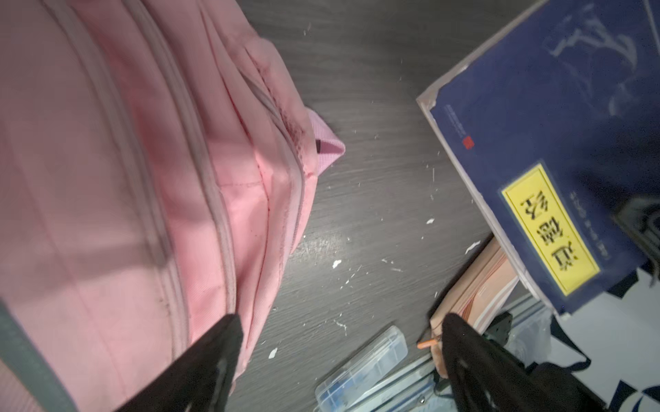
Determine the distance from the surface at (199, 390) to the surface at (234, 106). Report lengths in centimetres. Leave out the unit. 13.9
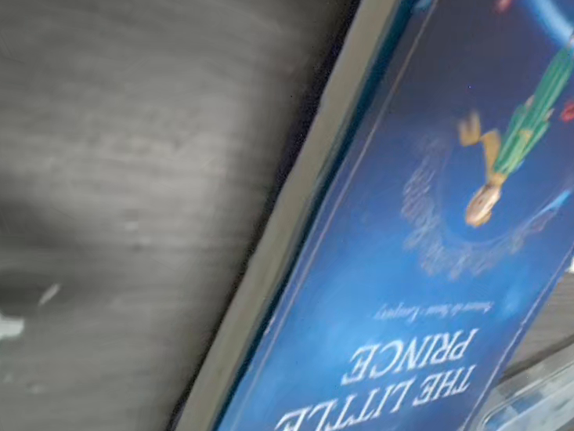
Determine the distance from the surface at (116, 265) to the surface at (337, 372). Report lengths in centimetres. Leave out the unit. 6.7
